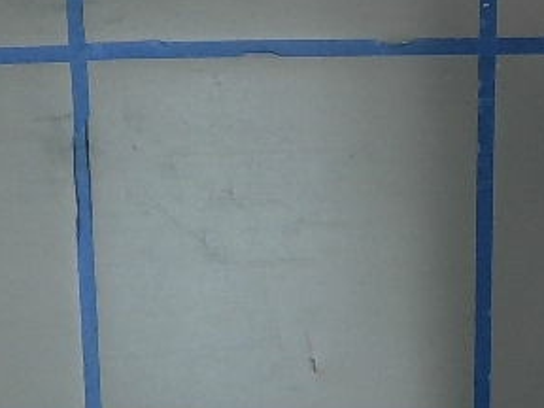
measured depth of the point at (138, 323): 0.55 metres.
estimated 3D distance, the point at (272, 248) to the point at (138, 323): 0.10 metres.
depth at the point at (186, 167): 0.53 metres.
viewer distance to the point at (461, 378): 0.54 metres.
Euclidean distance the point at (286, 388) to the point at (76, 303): 0.14 metres.
